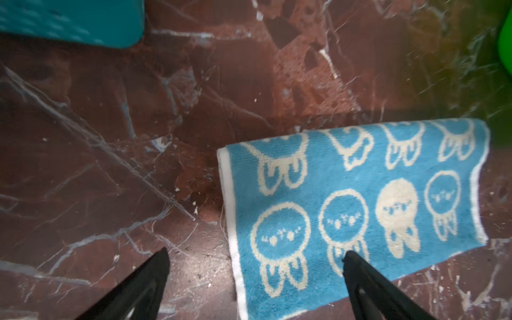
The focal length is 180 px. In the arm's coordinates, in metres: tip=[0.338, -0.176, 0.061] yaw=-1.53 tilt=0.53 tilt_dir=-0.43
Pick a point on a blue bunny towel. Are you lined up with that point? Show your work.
Blue bunny towel: pixel (372, 189)
Where the gripper would land: (240, 235)
Offset right in the image ≈ 0.122 m
Offset up in the image ≈ 0.025 m
Image right, in the arm's axes = (cos(yaw), sin(yaw)) = (cos(-1.53), sin(-1.53)) = (0.041, -0.999)
Image up, in the arm's axes = (-sin(yaw), cos(yaw)) = (0.999, 0.041)
Move = offset right × image right + offset up × image up = 0.122 × (0.041, -0.999) + 0.025 × (0.999, 0.041) = (0.030, -0.121) m
Target = tip + move = (0.338, -0.176) + (0.030, -0.121) = (0.368, -0.297) m
Distance to move = √(0.030² + (-0.121)²) = 0.125 m
Lined up (within 0.02 m)? 0.125 ≥ 0.02, so no
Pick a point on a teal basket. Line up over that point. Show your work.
Teal basket: pixel (98, 22)
Where the gripper would land: (240, 235)
Offset right in the image ≈ -0.073 m
Offset up in the image ≈ 0.113 m
Image right, in the arm's axes = (cos(yaw), sin(yaw)) = (cos(-1.53), sin(-1.53)) = (0.041, -0.999)
Image up, in the arm's axes = (-sin(yaw), cos(yaw)) = (0.999, 0.041)
Move = offset right × image right + offset up × image up = -0.073 × (0.041, -0.999) + 0.113 × (0.999, 0.041) = (0.110, 0.078) m
Target = tip + move = (0.338, -0.176) + (0.110, 0.078) = (0.448, -0.098) m
Distance to move = √(0.110² + 0.078²) = 0.135 m
Lined up to begin with (within 0.02 m)? 0.135 ≥ 0.02, so no
